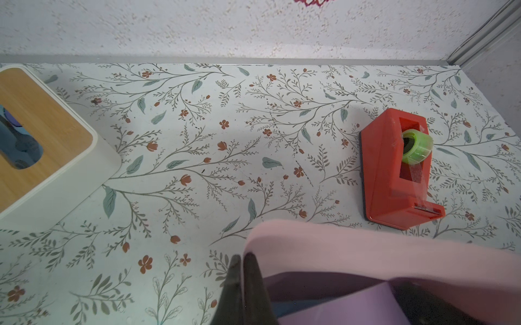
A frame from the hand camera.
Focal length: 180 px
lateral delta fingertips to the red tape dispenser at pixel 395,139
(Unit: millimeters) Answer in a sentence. The left/right gap between the gripper fingers and the red tape dispenser at pixel 395,139 measures 202 mm right.
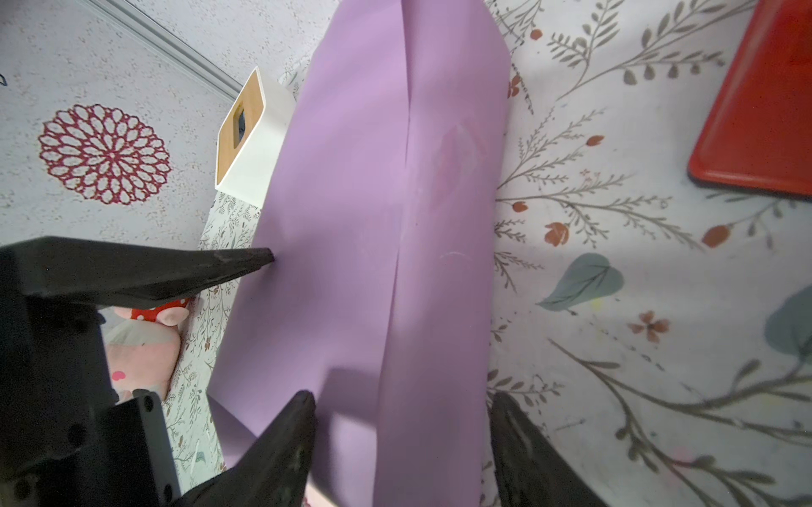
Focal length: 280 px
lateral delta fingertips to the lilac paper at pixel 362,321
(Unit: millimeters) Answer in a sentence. The left/right gap between the gripper fingers and the lilac paper at pixel 362,321 measures 14 mm left.
